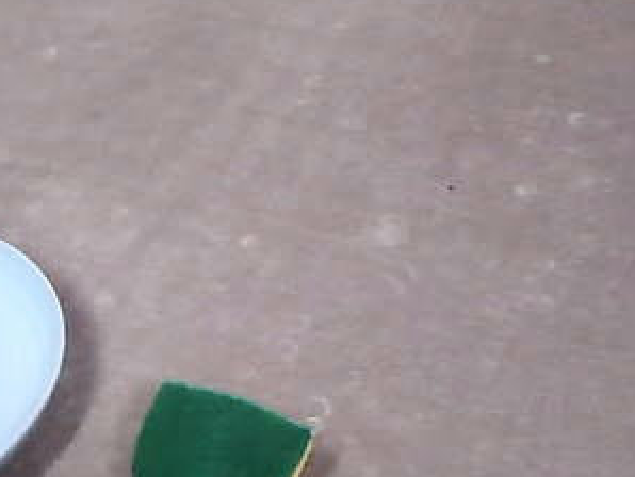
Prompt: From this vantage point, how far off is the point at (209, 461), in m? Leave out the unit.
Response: 0.357

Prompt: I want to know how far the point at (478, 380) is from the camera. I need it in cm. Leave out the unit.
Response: 44.2

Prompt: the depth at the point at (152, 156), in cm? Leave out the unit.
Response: 56.9

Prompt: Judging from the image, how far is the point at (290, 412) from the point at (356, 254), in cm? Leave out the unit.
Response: 11.4

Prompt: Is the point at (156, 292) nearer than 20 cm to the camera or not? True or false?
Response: false

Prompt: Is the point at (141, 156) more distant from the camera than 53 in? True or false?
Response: false

